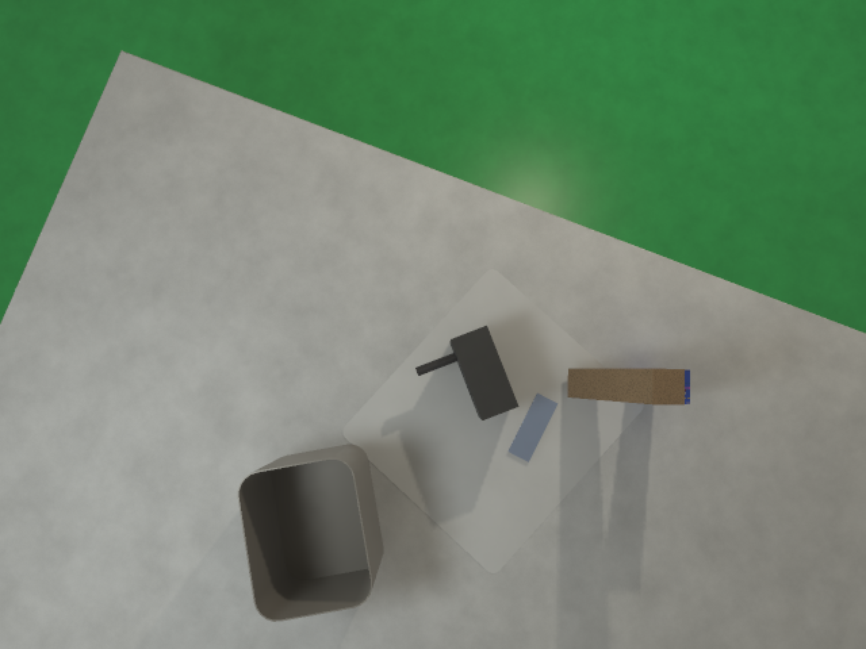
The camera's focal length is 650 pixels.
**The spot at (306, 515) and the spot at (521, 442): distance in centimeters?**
32.7 centimeters

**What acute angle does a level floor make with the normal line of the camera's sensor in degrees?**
86 degrees

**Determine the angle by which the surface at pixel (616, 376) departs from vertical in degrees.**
20 degrees

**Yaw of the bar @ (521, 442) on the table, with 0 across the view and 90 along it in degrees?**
63 degrees

